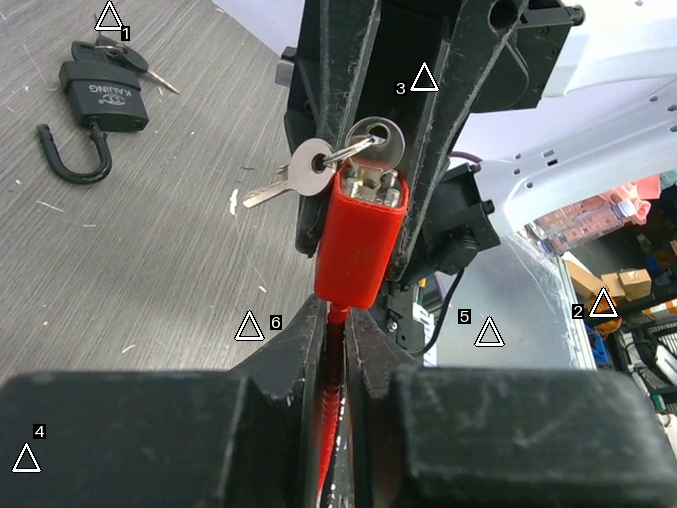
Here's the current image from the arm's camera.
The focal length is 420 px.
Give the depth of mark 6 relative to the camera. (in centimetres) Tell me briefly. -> Approximately 34.7 centimeters.
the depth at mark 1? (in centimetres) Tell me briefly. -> About 40.3 centimeters.
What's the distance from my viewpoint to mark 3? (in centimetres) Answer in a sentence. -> I'd say 15.5 centimeters.
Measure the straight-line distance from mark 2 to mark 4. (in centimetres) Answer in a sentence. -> They're about 392.7 centimeters apart.
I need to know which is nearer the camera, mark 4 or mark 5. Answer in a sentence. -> It looks like mark 4 is nearer.
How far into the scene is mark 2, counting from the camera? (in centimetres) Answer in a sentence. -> The camera is 329.7 centimeters from mark 2.
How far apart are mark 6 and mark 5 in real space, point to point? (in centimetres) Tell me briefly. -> Around 38.2 centimeters.
